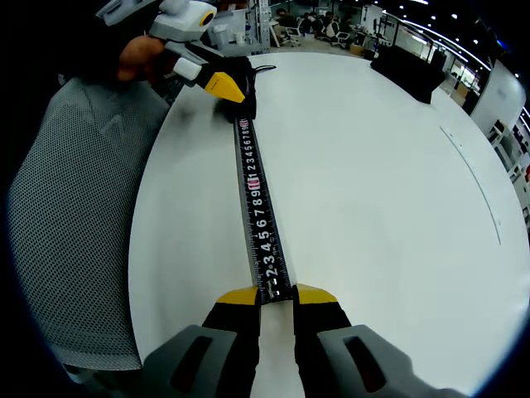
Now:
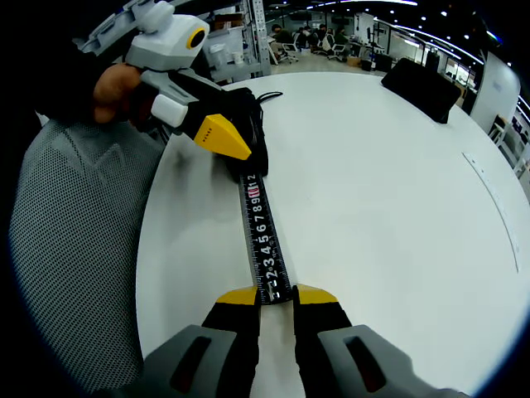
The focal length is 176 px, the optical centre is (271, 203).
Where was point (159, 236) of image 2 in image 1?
[164, 163]
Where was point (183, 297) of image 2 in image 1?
[178, 201]
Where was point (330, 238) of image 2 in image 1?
[300, 157]
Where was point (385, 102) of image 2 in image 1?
[369, 79]
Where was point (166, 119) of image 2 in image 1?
[185, 74]
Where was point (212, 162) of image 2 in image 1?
[212, 112]
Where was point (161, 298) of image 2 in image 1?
[158, 207]
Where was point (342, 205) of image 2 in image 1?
[312, 138]
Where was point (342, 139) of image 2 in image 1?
[320, 100]
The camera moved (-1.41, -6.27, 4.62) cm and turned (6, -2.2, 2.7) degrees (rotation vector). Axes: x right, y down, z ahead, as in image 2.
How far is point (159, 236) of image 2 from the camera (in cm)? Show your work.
In image 1: (164, 163)
Lens distortion: too large to triangulate
Depth by eye ≈ 16.4 cm
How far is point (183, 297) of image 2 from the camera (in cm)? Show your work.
In image 1: (178, 201)
Lens distortion: too large to triangulate
Depth by eye ≈ 12.6 cm
